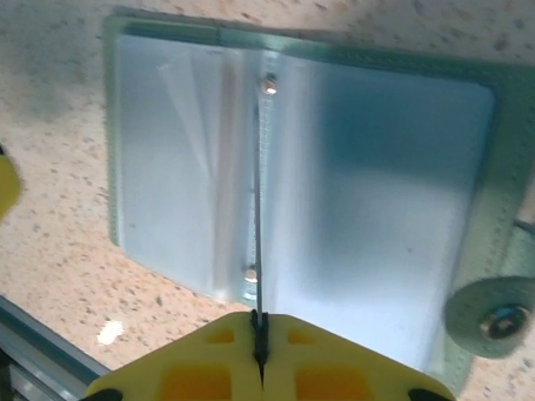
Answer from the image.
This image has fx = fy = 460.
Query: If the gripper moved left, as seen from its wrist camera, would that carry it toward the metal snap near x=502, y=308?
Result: No
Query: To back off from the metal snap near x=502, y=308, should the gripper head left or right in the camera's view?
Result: Left
